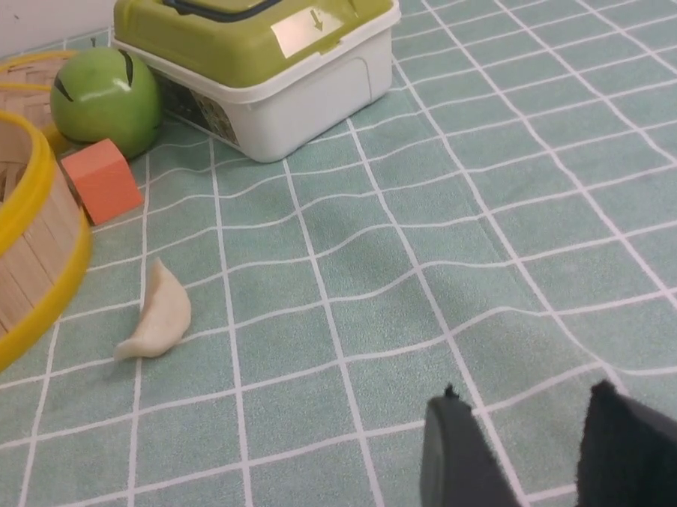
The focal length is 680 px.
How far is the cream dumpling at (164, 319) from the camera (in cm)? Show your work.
Real size ≈ 2.4 cm
Opposite edges: (141, 310), (188, 329)
Size in pixels = sqrt((188 - 141)^2 + (329 - 310)^2) = 51 px
Depth = focal length * real size / size in pixels = 680 * 2.4 / 51 = 32.0 cm
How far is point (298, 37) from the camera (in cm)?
40.3
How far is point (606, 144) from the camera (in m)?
0.368
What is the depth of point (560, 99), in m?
0.411
